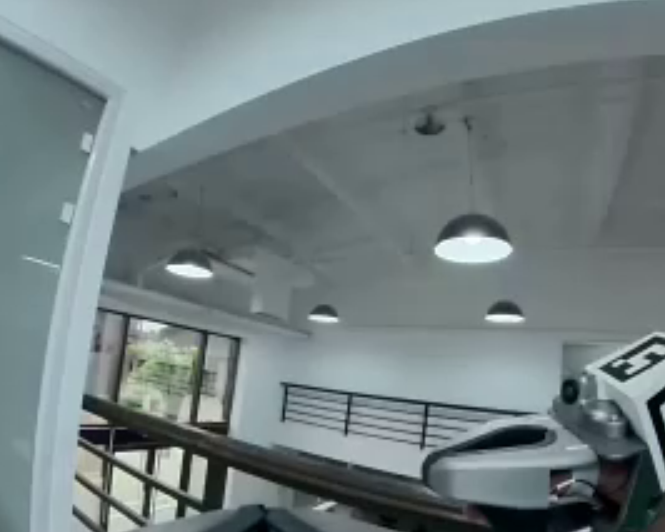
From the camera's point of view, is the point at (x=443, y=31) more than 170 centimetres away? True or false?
false
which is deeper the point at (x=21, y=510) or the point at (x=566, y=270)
point at (x=566, y=270)
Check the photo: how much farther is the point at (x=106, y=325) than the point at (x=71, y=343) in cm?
348
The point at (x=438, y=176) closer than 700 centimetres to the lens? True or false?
true
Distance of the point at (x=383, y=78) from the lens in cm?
120
